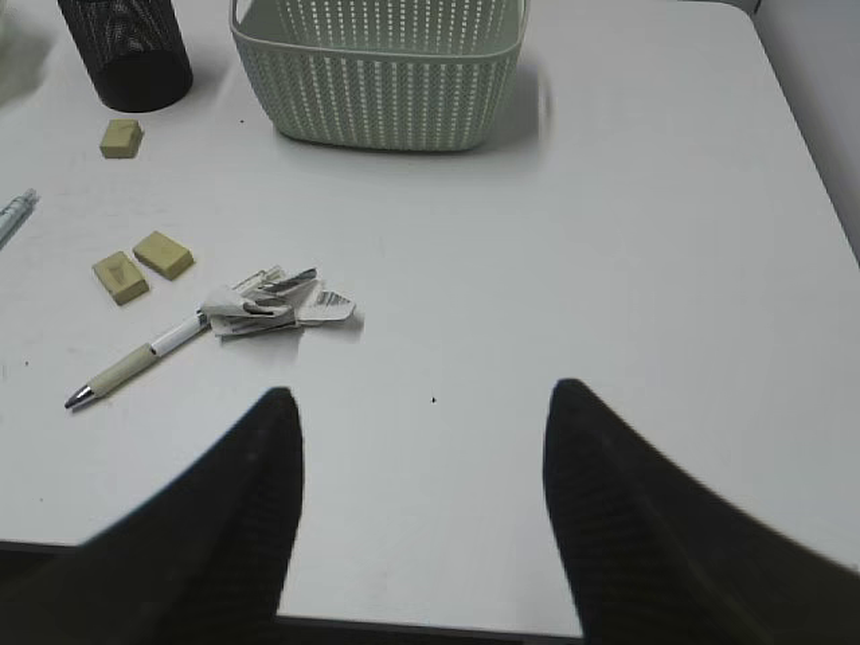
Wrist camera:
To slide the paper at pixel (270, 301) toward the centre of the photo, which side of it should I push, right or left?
Left

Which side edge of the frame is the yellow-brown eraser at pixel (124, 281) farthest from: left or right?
Right

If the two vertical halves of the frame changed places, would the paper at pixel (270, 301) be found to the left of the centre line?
No

